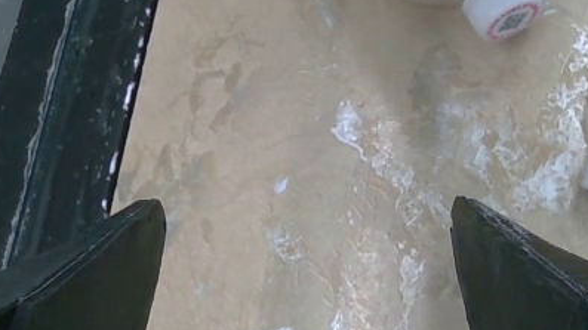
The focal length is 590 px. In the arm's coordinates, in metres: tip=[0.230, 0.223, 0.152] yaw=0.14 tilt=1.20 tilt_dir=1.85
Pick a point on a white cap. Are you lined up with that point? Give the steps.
White cap: at (502, 5)
Going straight down, the gripper lands at: (407, 265)
Error right in the image: about 0.054 m
Error up in the image: about 0.098 m
Image right, in the arm's axes = (cos(yaw), sin(yaw)) = (cos(0.14), sin(0.14)) = (0.990, 0.140)
Image up, in the arm's axes = (-sin(yaw), cos(yaw)) = (-0.140, 0.990)
Move = error right * image right + error up * image up = 0.054 * (0.990, 0.140) + 0.098 * (-0.140, 0.990) = (0.040, 0.105) m
Target = tip + move = (0.230, 0.223) + (0.040, 0.105) = (0.270, 0.328) m
Distance to move = sqrt(0.040^2 + 0.105^2) = 0.112 m
Lined up (within 0.02 m)? 0.112 >= 0.02, so no
